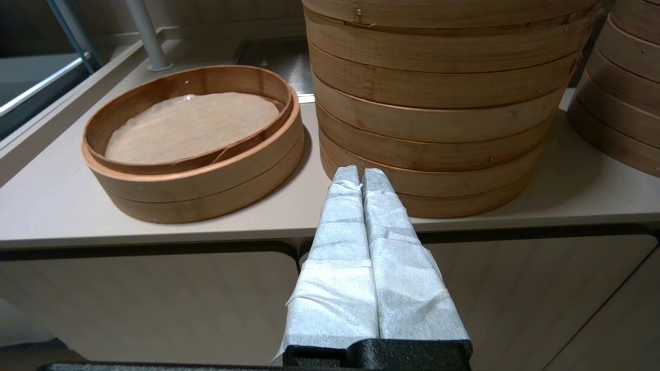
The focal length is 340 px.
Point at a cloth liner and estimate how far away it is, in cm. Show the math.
Pixel: (191, 126)
Opposite edges: (106, 146), (275, 105)
Size in pixels = sqrt((275 - 106)^2 + (146 - 105)^2) = 174 px
Actual size ≈ 23.5 cm
Distance = focal length * actual size / size in pixels = 340 * 23.5 / 174 = 45.9 cm
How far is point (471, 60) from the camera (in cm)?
25.0
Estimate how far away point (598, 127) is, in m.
0.417
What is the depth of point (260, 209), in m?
0.394
